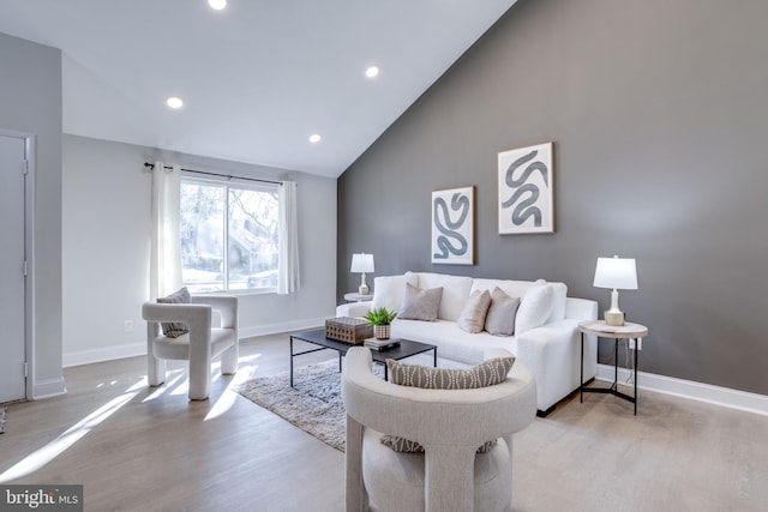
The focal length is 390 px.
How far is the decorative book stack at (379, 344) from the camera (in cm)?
305.4
